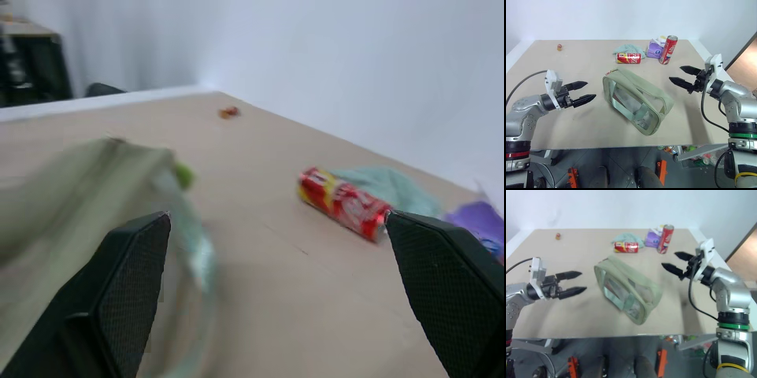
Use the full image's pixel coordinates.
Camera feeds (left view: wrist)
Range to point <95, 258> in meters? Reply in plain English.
Roughly 0.069 m from the viewpoint.
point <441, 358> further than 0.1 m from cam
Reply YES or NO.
NO
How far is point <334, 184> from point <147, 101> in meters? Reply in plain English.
0.639 m or so.
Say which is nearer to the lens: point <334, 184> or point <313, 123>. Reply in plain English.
Point <334, 184> is the nearer one.
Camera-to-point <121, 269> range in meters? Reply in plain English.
Around 0.066 m.
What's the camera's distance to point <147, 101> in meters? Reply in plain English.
Approximately 0.882 m.
